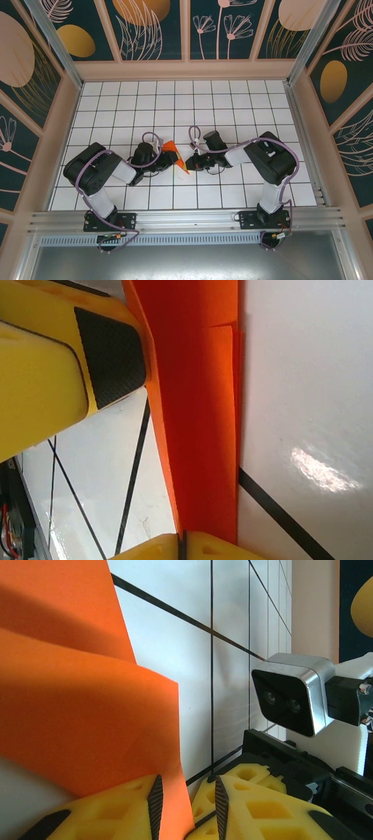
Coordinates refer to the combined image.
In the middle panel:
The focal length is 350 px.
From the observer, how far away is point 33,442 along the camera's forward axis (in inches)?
2.73

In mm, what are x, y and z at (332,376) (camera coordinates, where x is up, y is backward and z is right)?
(8, -63, 26)

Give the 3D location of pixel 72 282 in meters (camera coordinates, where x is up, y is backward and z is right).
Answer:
(0.049, -0.124, -0.041)

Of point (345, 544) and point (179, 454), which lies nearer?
point (345, 544)

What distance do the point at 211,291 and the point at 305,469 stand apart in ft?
0.149

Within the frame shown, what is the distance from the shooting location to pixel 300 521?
0.072 m

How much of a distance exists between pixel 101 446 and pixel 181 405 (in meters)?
0.079

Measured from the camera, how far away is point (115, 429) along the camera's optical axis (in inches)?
5.63

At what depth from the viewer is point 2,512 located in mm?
372

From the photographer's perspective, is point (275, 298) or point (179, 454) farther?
point (179, 454)

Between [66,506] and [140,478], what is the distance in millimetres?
114

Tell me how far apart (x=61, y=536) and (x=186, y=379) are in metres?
0.199

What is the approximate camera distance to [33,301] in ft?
0.321

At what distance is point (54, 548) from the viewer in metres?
0.262

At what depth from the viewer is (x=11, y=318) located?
0.336 ft

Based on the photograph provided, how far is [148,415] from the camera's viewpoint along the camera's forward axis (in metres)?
0.119

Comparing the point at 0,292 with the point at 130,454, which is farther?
the point at 130,454

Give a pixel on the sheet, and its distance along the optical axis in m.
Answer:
[195,386], 0.088 m
